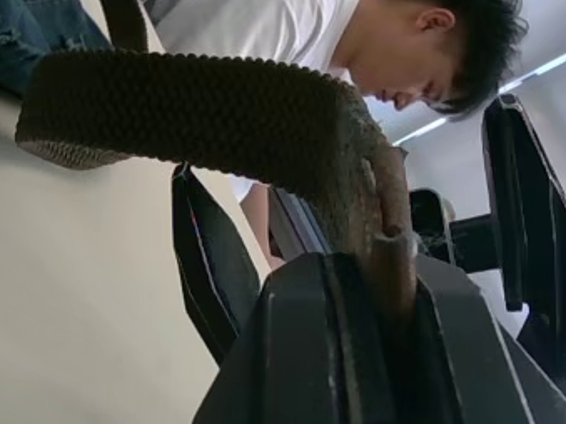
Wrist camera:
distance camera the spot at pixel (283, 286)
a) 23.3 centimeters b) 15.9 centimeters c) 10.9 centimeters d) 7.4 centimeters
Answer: d)
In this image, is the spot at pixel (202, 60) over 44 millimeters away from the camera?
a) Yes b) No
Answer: a)
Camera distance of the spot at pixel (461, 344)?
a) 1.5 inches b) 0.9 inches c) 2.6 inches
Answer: c)
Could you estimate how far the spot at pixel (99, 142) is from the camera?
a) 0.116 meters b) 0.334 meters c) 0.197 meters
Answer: a)
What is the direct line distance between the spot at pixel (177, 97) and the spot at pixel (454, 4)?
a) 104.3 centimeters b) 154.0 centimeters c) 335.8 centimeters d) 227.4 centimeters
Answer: a)
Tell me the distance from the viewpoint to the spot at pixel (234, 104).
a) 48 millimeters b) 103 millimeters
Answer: b)
